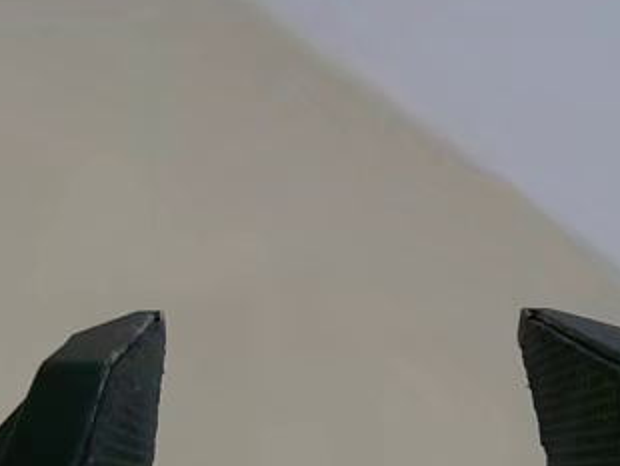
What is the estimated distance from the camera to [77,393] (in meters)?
0.070

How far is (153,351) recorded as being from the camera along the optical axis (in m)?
0.092

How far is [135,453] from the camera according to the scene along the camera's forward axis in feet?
0.262

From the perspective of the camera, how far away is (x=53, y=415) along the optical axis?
0.068 meters

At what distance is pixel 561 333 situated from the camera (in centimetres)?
9.3

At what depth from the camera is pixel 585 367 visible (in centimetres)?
8.5

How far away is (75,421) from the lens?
67 mm

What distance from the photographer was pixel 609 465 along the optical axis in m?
0.079

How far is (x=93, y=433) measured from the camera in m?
0.067
